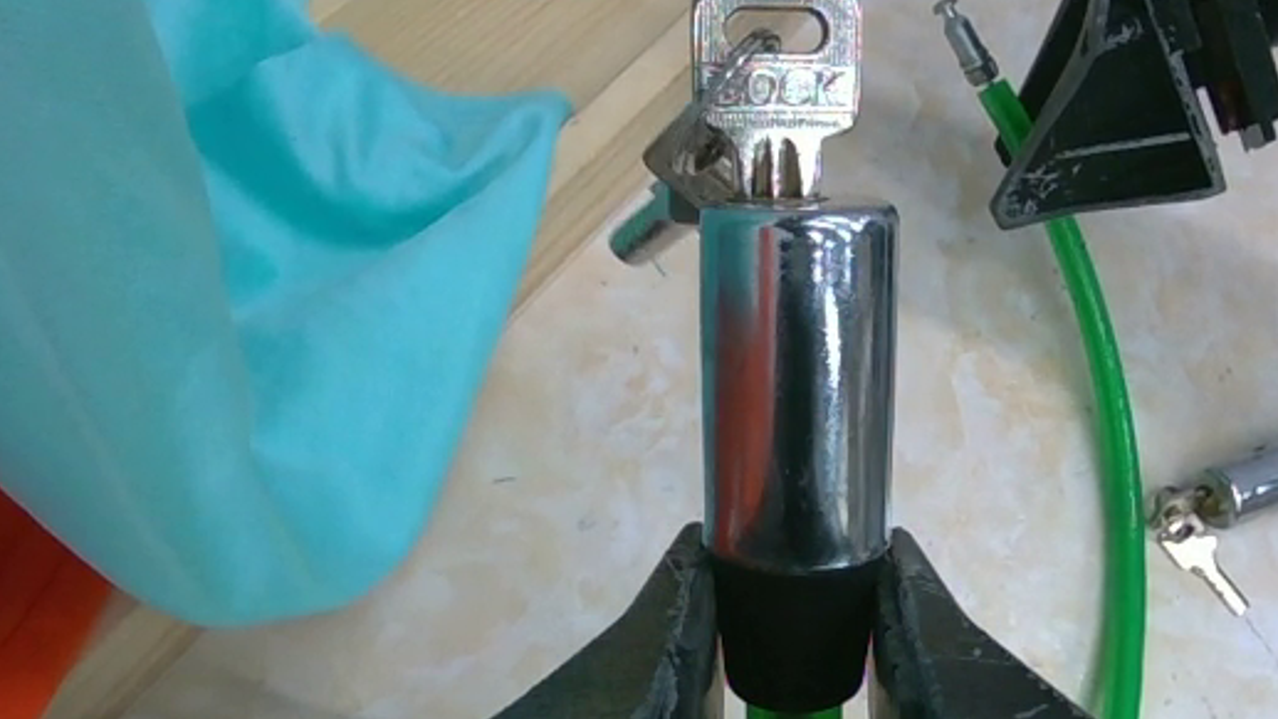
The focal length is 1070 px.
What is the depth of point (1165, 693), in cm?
37.9
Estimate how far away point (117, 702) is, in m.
0.301
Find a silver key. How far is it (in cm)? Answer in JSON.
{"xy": [779, 107], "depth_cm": 11.1}
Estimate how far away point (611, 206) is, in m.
0.400
